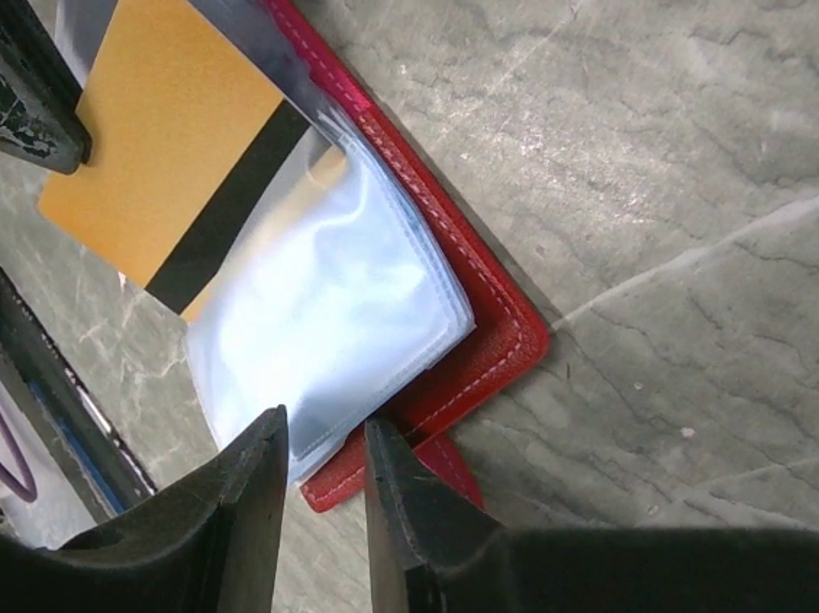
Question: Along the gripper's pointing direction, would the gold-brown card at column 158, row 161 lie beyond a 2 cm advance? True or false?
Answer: true

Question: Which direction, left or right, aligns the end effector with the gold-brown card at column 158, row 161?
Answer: left

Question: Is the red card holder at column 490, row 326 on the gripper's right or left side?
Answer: right

